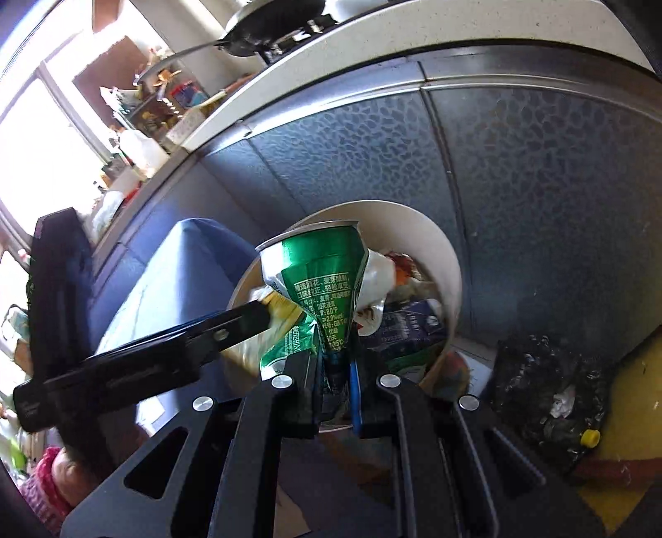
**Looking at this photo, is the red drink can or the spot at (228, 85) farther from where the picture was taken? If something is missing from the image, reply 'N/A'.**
N/A

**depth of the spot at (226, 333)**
12.3 cm.

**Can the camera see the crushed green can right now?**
Yes.

